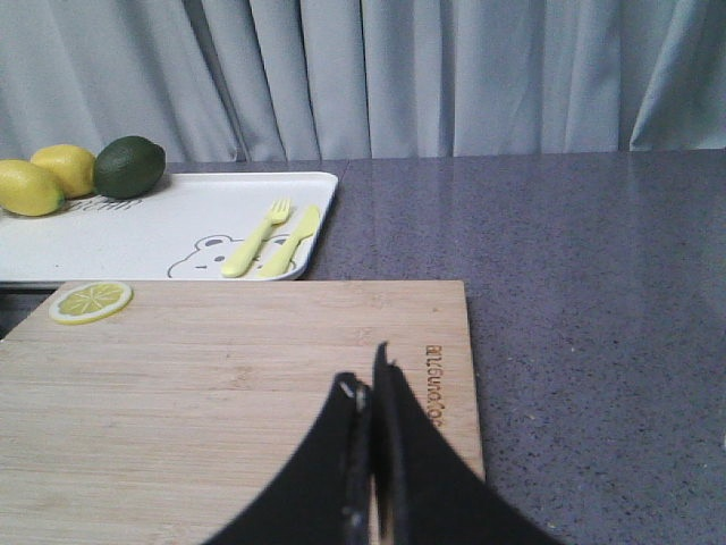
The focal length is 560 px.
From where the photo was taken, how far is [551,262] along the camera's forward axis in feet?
1.608

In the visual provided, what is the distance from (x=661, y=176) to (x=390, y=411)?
0.670 m

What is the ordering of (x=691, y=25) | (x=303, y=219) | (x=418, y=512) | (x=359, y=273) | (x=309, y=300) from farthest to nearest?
(x=691, y=25)
(x=303, y=219)
(x=359, y=273)
(x=309, y=300)
(x=418, y=512)

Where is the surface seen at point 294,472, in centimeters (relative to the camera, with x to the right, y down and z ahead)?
(-0.9, 2.9, 7.7)

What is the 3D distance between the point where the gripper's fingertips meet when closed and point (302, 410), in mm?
213

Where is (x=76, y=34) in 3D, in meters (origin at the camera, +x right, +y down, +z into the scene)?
(-0.367, -0.291, 0.732)

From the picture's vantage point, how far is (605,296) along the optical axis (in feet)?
1.434

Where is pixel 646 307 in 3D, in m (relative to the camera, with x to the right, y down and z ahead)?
(0.214, 0.036, 0.421)

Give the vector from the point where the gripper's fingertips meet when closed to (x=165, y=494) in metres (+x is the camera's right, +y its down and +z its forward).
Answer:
(-0.098, 0.083, 0.159)

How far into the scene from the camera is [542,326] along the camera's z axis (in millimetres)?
407

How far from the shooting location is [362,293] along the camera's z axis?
427mm

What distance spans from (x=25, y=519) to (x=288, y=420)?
0.132m

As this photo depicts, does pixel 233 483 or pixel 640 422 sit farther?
pixel 640 422

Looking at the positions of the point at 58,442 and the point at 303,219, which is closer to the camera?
the point at 58,442

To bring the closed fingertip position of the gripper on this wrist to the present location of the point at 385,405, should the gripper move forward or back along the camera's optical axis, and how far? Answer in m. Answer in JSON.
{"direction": "back", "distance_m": 0.021}

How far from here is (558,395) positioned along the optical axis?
0.342m

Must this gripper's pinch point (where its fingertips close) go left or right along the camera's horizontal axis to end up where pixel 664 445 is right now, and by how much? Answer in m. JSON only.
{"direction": "right", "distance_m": 0.161}

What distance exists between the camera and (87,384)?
0.353 meters

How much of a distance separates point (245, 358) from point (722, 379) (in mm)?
298

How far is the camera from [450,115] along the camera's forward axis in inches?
29.39

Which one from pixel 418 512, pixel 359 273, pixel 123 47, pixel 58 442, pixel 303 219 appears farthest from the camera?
pixel 123 47

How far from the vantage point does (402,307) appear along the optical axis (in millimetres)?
408

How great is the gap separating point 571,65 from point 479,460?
0.568 metres

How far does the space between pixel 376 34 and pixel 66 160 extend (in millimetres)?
397

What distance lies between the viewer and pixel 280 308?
41.6cm

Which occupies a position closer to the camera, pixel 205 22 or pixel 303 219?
pixel 303 219

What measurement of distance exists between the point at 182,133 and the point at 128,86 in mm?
90
